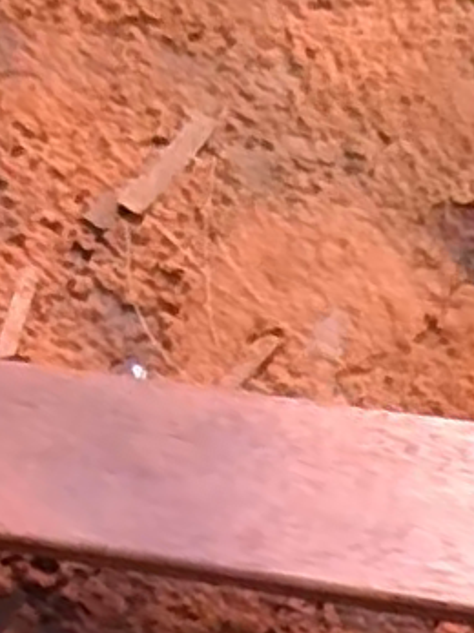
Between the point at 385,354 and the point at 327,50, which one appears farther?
the point at 327,50

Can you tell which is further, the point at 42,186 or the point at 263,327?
the point at 42,186

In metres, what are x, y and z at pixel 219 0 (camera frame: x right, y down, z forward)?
(-0.012, -0.207, 0.789)

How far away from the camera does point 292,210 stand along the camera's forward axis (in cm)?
68.8

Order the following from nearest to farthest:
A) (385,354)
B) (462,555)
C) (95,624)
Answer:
(462,555), (95,624), (385,354)

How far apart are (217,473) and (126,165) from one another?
268 mm

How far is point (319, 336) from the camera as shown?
25.14 inches

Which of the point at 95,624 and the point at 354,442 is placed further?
the point at 95,624

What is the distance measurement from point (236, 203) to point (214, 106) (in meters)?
0.085

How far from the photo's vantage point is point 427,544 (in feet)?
1.606

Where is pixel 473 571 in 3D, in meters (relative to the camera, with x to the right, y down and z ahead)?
(0.098, 0.106, 0.483)

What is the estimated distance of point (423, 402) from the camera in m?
0.613

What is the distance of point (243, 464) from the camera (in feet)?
1.675

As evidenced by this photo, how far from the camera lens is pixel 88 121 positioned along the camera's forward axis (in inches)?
29.14

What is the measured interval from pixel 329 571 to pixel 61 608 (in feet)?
0.512

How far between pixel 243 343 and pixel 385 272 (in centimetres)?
9.1

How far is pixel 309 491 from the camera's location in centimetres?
50.2

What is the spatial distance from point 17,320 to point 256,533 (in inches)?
9.01

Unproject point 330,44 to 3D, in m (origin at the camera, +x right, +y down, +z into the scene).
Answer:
(0.059, -0.172, 0.761)

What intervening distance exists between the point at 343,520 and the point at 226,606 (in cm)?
10.3

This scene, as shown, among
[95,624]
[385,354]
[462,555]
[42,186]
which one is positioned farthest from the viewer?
[42,186]

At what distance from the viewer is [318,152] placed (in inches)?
27.98

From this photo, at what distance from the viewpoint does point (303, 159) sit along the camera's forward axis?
2.322 feet
